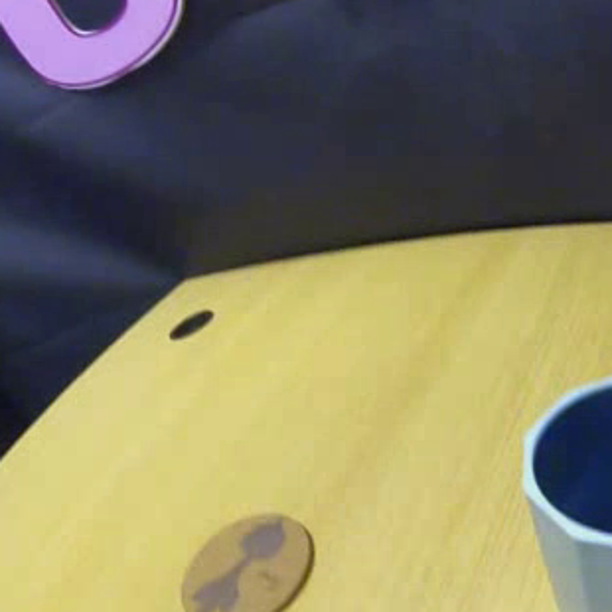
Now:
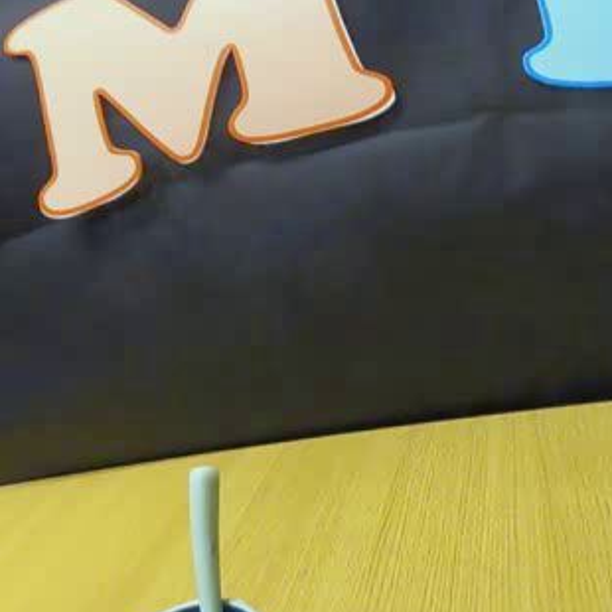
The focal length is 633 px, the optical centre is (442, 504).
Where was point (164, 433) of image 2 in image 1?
[432, 211]
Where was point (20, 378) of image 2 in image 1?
[258, 158]
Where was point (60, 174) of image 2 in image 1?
out of view
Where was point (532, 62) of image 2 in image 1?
out of view
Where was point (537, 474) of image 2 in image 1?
out of view
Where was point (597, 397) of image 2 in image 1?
out of view
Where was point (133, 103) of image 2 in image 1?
out of view
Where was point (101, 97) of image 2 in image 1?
out of view
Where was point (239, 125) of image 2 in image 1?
out of view
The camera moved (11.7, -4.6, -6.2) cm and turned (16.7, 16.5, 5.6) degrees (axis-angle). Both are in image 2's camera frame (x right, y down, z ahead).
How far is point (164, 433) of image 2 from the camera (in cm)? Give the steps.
In image 1: (432, 211)
Lens distortion: too large to triangulate
Depth ≈ 68.2 cm
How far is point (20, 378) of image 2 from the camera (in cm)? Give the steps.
In image 1: (258, 158)
Lens distortion: too large to triangulate
Depth ≈ 62.0 cm
